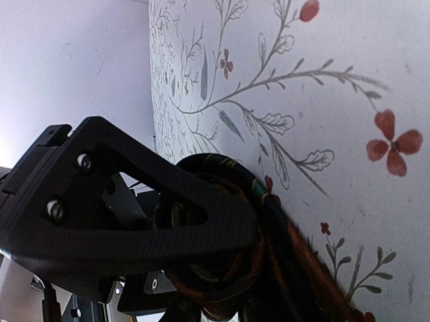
Operator: What left-right shift would put the TCP in line with the roll near (231, 285)? Use cm. Positive means left.
Robot: -0.4
Operator: Tell me the distance from the camera to the roll near (231, 285). Use cm.
Robot: 7.5
